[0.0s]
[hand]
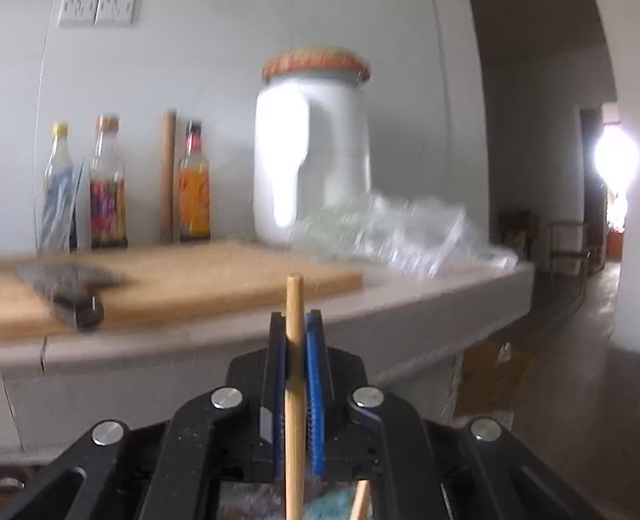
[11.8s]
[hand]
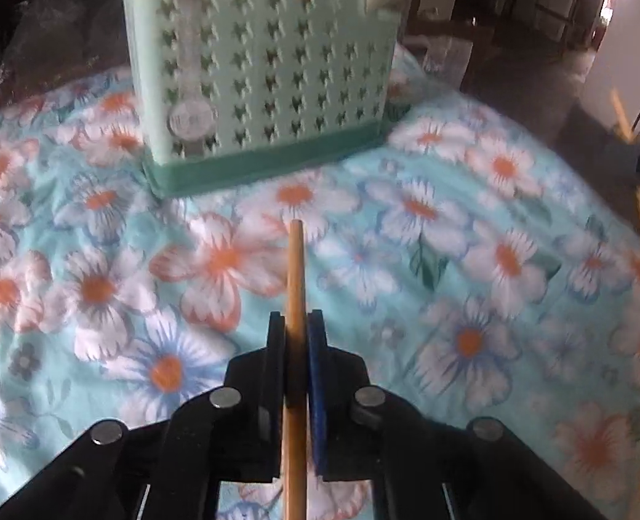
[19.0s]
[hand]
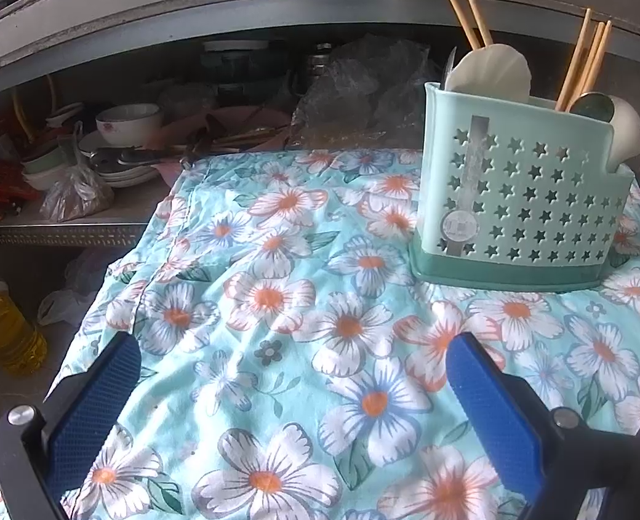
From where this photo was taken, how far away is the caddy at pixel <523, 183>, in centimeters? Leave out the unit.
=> 22.7
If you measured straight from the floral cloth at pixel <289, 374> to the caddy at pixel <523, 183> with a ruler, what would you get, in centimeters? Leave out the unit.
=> 19.8
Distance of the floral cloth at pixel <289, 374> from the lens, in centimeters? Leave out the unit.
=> 22.8
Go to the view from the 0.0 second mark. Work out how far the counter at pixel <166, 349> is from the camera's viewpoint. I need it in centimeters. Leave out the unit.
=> 22.6
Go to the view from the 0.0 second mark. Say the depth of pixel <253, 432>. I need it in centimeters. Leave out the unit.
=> 7.5
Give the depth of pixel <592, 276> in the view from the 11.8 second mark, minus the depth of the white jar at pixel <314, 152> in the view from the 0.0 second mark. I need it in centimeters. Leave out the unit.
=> -39.1
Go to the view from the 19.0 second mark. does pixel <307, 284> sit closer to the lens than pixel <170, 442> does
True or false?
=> False
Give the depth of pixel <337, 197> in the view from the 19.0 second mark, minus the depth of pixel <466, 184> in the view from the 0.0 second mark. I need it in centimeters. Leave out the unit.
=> -89.9
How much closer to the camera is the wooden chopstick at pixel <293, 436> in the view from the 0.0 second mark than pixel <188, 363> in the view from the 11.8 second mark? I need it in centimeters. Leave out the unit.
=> 5.1
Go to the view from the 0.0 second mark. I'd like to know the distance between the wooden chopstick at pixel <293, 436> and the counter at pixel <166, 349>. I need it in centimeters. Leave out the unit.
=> 15.1
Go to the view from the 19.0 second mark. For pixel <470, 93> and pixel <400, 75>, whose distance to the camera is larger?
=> pixel <400, 75>
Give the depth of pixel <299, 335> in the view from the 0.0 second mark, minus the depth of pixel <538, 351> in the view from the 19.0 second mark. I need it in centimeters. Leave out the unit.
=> -10.4
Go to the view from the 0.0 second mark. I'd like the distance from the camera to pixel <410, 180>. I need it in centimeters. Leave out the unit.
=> 109.7
